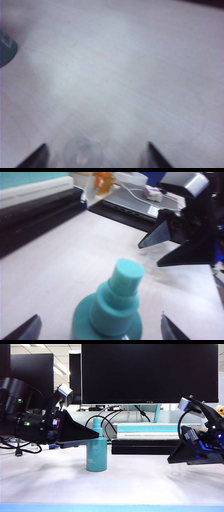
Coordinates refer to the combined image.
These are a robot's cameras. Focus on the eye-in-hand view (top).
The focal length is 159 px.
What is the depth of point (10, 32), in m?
0.221
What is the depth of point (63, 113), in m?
0.145
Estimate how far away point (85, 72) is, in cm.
16.3
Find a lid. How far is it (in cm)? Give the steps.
Location: (83, 155)
Edge pixels: (63, 152), (102, 152)
Size in the image = 102 - 63 = 39 px
Actual size ≈ 3.2 cm
Depth = focal length × actual size / size in the image = 159 × 3.2 / 39 = 13.0 cm
